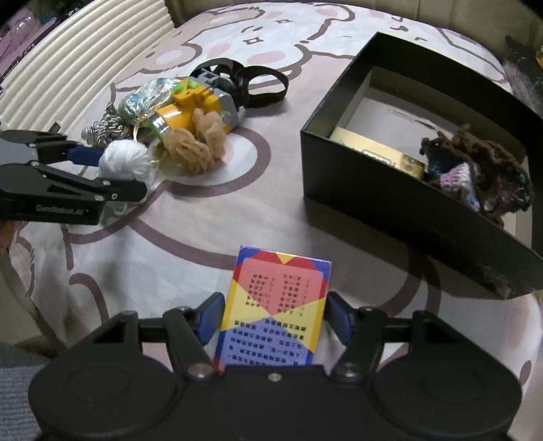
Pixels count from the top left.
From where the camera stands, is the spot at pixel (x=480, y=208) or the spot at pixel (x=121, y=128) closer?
In the depth comparison of the spot at pixel (x=480, y=208) and the spot at pixel (x=121, y=128), the closer one is the spot at pixel (x=480, y=208).

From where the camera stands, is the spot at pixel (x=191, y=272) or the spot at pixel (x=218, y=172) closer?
In the depth comparison of the spot at pixel (x=191, y=272) and the spot at pixel (x=218, y=172), the closer one is the spot at pixel (x=191, y=272).

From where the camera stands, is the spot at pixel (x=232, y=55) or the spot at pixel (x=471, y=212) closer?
In the depth comparison of the spot at pixel (x=232, y=55) and the spot at pixel (x=471, y=212), the closer one is the spot at pixel (x=471, y=212).

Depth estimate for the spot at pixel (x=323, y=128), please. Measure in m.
The spot at pixel (x=323, y=128) is at a depth of 0.154 m.

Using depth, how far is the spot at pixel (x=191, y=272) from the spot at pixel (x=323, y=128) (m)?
The real-world distance between the spot at pixel (x=191, y=272) and the spot at pixel (x=323, y=128) is approximately 0.139 m.

